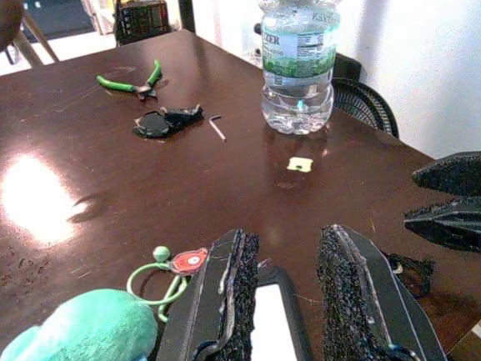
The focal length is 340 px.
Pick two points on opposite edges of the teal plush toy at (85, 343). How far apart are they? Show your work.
Real span ≈ 8.1 cm
Edges: (9, 343), (154, 343)
Span in the image = 154 − 9 = 145 px
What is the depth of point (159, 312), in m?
0.225
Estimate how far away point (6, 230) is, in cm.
29.0
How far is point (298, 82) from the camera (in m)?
0.338
